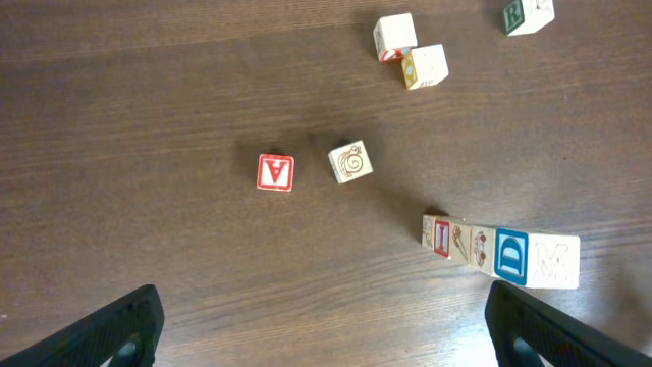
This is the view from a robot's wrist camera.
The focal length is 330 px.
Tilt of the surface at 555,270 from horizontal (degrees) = 3
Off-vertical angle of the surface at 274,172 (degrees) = 90
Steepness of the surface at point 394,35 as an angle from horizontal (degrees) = 3
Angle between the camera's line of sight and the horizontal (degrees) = 85
